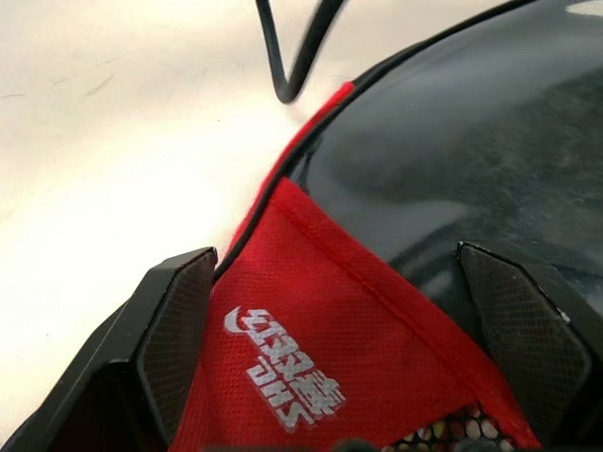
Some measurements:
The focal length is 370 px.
<question>Between pixel (57, 178) and pixel (432, 191), what's closest to the camera?
[A] pixel (432, 191)
[B] pixel (57, 178)</question>
<answer>A</answer>
<question>depth from camera for the case @ (311, 312)
[A] 5 cm
[B] 10 cm
[C] 7 cm</question>
<answer>B</answer>
<question>Distance between the case @ (311, 312) and pixel (509, 425) please
[A] 2 cm
[B] 5 cm</question>
<answer>B</answer>
<question>So how far away from us is pixel (308, 416) in this picture?
[A] 30 cm
[B] 56 cm
[C] 16 cm
[D] 9 cm</question>
<answer>D</answer>
<question>Calculate the distance from pixel (432, 191) to pixel (308, 416).
[A] 12 cm
[B] 3 cm
[C] 7 cm
[D] 4 cm</question>
<answer>C</answer>
<question>Estimate how far from the lens pixel (509, 425) is.
[A] 13 cm
[B] 8 cm</question>
<answer>B</answer>
